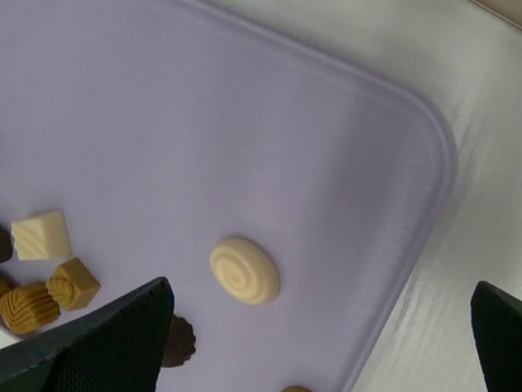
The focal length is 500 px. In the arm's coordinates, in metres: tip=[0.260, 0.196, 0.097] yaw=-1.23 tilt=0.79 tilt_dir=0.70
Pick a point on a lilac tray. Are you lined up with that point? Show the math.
Lilac tray: pixel (152, 114)
Spot straight below the gripper: (382, 248)
Offset right in the picture ≈ -0.121 m
Offset up in the picture ≈ 0.062 m
Picture right, in the arm's axes = (cos(yaw), sin(yaw)) = (cos(-1.23), sin(-1.23)) = (0.334, -0.942)
Picture up, in the arm's axes = (-sin(yaw), cos(yaw)) = (0.942, 0.334)
Move = offset right × picture right + offset up × picture up = -0.121 × (0.334, -0.942) + 0.062 × (0.942, 0.334) = (0.018, 0.135) m
Goal = tip + move = (0.260, 0.196) + (0.018, 0.135) = (0.278, 0.331) m
Distance to move = √(0.018² + 0.135²) = 0.136 m
Lined up (within 0.02 m)? 0.136 ≥ 0.02, so no
